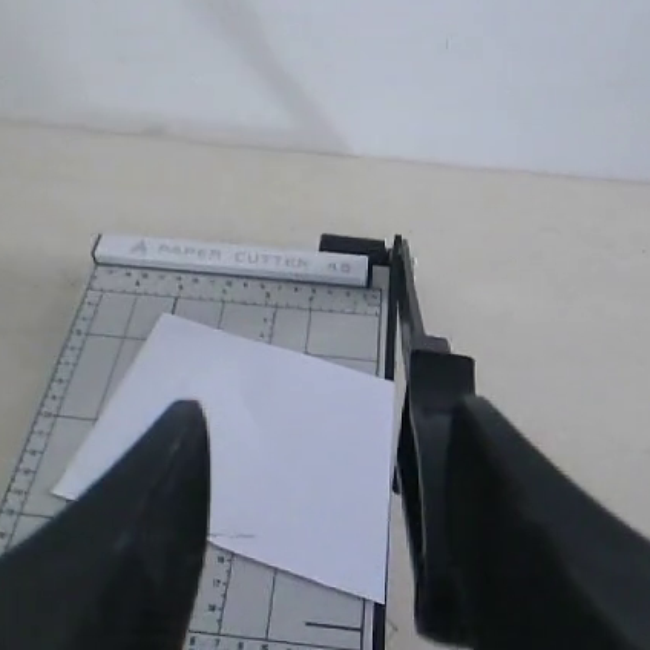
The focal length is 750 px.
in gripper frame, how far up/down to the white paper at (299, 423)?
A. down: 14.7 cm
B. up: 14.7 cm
A.

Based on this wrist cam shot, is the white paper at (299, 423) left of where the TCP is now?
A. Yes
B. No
A.

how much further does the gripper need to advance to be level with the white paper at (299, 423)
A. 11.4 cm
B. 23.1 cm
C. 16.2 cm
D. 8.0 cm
B.

